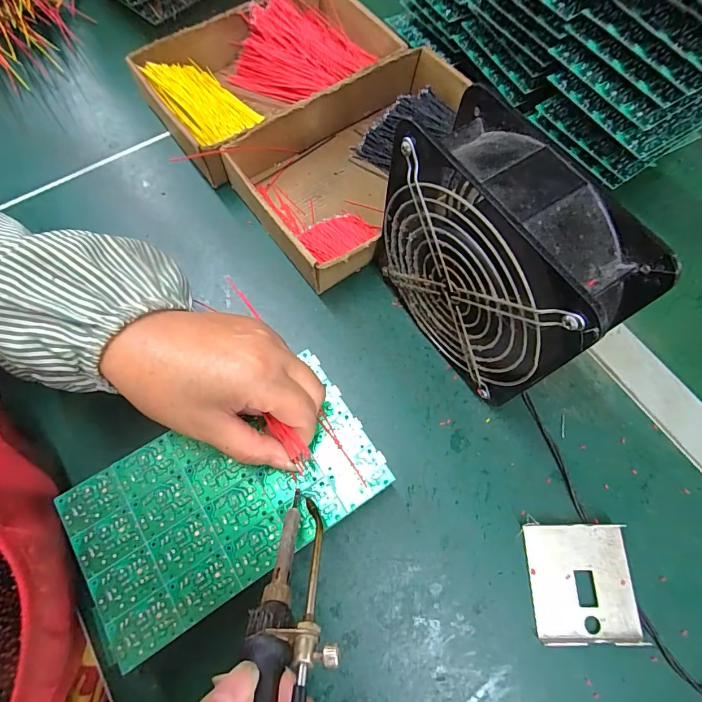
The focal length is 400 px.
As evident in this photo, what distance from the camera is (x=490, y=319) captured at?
23.4 cm

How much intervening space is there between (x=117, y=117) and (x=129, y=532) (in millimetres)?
415

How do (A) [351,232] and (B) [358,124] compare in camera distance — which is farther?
(B) [358,124]

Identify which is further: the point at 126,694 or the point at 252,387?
the point at 126,694

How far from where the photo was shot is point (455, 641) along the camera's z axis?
0.834 feet

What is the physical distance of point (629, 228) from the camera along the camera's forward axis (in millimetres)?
191

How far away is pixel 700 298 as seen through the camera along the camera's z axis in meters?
0.358

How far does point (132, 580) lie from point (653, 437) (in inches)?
14.35

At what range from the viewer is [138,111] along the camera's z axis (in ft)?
1.392

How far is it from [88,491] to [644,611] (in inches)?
14.11

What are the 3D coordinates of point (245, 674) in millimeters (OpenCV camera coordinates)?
(-38, 118, 147)

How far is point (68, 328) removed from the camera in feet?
0.664

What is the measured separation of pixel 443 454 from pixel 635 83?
1.028 ft

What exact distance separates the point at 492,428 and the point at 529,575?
3.87 inches

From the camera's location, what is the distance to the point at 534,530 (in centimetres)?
27.3

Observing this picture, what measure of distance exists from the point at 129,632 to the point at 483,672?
0.209m

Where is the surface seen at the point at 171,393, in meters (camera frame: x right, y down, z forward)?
(-0.088, 0.021, 0.198)

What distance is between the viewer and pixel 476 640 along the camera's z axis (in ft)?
0.837

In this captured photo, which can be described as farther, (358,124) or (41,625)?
(358,124)

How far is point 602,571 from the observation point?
266 millimetres

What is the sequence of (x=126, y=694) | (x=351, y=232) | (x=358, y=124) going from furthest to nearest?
(x=358, y=124)
(x=351, y=232)
(x=126, y=694)

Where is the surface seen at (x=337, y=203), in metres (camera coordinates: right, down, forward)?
(-0.012, -0.136, 0.371)

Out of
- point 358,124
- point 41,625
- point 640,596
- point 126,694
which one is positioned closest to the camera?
point 41,625
